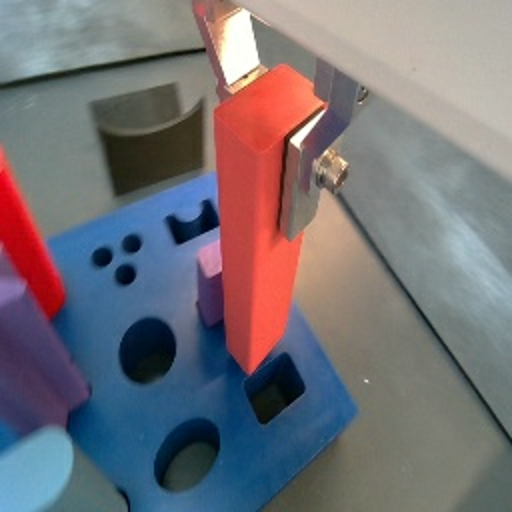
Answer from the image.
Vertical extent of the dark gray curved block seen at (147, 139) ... 6.3 cm
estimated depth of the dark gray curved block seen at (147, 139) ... 35.7 cm
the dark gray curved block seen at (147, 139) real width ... 11.6 cm
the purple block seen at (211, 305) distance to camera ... 23.7 cm
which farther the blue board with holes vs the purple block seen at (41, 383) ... The blue board with holes
